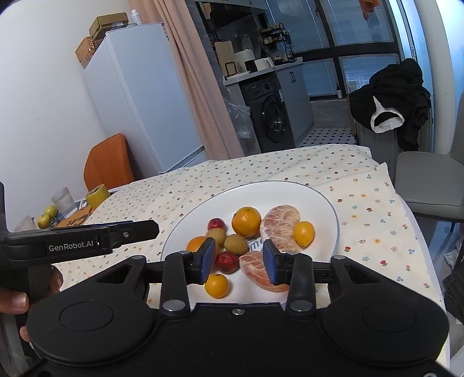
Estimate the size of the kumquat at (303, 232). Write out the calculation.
Physical size ≈ 2.6 cm
Edge pixels: (296, 242), (311, 223)
Apparent size = √((311 − 296)² + (242 − 223)²) = 24 px
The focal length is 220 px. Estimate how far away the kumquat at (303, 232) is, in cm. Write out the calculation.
Distance from the camera = focal length × physical size / apparent size = 220 × 2.6 / 24 = 23.8 cm
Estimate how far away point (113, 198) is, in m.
0.58
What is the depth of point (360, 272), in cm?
7.4
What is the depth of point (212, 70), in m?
1.17
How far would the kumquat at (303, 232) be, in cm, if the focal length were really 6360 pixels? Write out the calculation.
Distance from the camera = focal length × physical size / apparent size = 6360 × 2.6 / 24 = 689.0 cm
